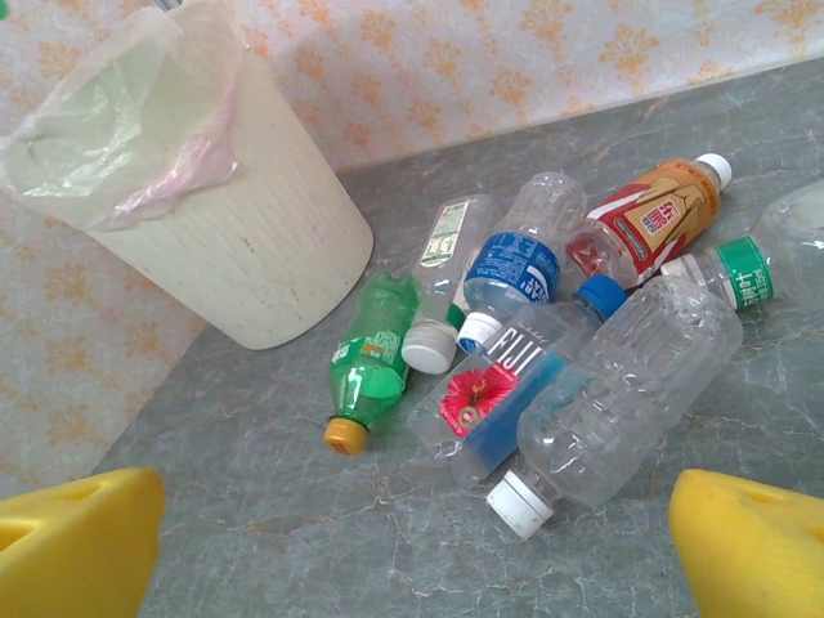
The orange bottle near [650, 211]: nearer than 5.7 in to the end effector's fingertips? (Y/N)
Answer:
N
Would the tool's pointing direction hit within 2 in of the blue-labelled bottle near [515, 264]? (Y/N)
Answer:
N
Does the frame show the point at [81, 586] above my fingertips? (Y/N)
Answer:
N
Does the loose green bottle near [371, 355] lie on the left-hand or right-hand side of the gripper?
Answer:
Left
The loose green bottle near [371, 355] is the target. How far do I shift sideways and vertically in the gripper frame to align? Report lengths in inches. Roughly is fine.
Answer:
1 in left / 5 in down
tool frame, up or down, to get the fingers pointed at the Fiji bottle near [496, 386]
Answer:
Down
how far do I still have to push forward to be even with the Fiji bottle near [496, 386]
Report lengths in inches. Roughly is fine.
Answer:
7 in
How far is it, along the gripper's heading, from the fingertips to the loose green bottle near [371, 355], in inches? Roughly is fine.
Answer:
10 in
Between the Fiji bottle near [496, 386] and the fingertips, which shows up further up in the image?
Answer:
The Fiji bottle near [496, 386]
